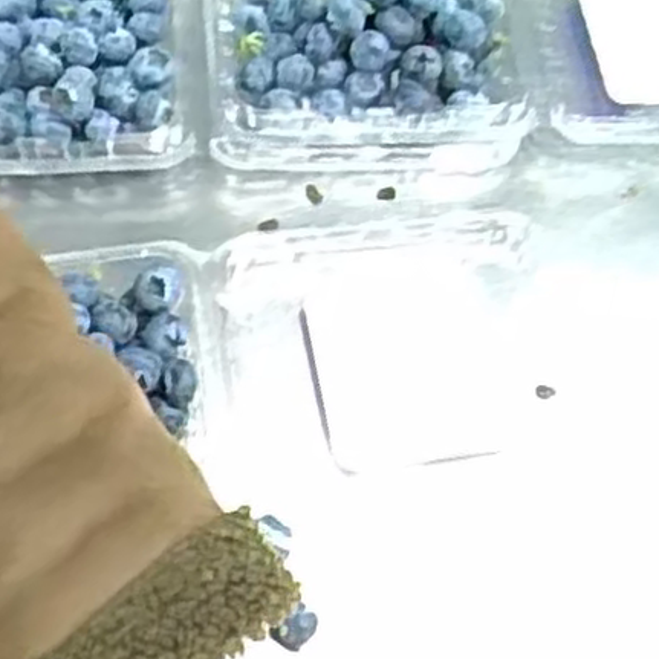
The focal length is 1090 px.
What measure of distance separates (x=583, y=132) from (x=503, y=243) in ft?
0.198

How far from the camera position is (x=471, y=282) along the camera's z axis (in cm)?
42.4

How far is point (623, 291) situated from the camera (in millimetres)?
432

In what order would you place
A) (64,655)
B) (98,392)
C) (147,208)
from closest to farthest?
1. (64,655)
2. (98,392)
3. (147,208)

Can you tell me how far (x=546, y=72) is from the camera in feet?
1.519

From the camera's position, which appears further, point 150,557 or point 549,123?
point 549,123

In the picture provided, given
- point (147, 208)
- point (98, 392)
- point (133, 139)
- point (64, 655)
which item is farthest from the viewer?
point (147, 208)

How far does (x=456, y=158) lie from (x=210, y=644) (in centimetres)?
26.1

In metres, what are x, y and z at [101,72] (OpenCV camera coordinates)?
(-0.088, -0.099, 0.415)

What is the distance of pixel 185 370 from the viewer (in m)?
0.367

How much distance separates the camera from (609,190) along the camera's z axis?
44.7cm

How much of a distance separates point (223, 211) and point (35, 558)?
9.36 inches

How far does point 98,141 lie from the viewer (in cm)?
40.9

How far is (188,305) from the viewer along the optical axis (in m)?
0.385

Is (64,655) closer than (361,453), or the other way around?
(64,655)

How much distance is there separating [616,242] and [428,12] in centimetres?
11.8

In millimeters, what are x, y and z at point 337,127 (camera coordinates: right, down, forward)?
(3, -78, 419)

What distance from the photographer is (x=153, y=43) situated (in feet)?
1.363

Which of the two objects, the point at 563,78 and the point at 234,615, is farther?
the point at 563,78

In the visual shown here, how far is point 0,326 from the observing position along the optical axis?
0.256 m

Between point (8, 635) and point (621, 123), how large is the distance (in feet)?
1.047

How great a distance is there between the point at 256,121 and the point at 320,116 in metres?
0.027

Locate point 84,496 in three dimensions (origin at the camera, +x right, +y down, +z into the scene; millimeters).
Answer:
(-54, 37, 239)
